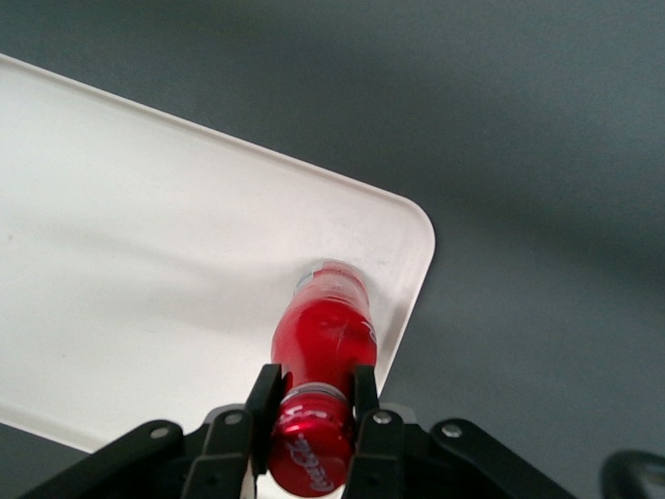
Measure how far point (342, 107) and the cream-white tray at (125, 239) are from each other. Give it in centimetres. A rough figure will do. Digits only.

19

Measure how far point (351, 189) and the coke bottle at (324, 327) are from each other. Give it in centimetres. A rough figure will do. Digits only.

16

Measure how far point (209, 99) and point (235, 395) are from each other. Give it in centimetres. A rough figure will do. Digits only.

23

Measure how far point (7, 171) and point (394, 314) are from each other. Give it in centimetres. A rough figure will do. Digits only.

31

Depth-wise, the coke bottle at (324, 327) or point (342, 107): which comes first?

coke bottle at (324, 327)

